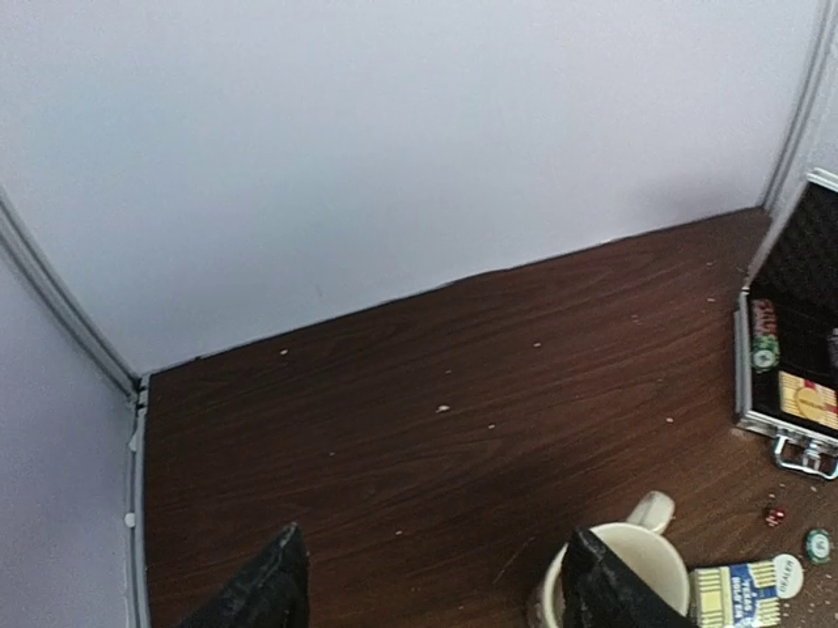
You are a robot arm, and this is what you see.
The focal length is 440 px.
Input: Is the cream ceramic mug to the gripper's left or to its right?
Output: right
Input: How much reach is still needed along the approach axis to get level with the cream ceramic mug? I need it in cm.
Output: 10.3
